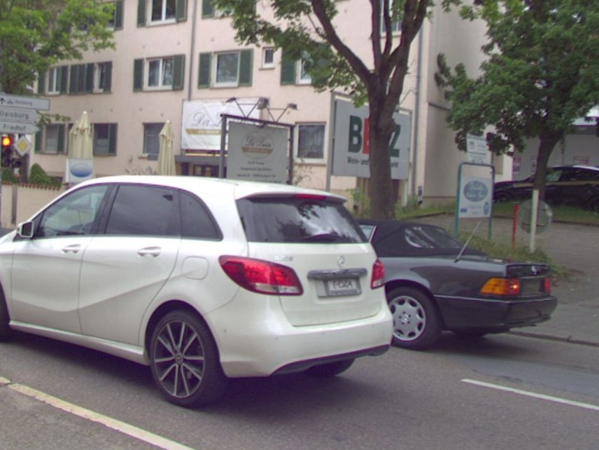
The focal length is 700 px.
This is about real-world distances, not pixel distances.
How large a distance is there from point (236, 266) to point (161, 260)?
712mm

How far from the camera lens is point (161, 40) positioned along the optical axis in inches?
1191

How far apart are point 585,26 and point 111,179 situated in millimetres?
20181

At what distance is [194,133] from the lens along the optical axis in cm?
2898

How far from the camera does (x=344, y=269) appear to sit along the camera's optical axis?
16.0ft

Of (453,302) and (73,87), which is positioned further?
(73,87)

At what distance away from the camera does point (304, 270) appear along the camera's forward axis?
460 centimetres

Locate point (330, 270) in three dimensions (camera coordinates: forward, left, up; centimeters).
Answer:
(478, -19, -29)

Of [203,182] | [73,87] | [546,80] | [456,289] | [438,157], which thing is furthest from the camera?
[73,87]

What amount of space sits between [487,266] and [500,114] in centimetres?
1483

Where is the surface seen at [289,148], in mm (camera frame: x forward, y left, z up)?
(17074, 275, 1784)

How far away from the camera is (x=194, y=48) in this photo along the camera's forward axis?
2931cm

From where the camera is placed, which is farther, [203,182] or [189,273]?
[203,182]

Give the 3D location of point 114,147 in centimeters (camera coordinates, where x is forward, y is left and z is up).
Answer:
(3194, 871, 351)

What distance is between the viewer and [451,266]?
7.58 meters

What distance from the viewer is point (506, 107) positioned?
69.8 ft

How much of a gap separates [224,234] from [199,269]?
0.93 feet

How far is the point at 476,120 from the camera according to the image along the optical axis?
22.2 m

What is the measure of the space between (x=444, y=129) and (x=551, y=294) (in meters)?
18.0

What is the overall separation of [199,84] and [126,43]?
506 cm

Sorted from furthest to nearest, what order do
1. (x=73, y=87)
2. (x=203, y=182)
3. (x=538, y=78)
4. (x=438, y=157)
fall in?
(x=73, y=87) → (x=203, y=182) → (x=438, y=157) → (x=538, y=78)

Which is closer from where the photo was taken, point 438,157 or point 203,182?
point 438,157

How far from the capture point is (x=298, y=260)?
4.59 metres
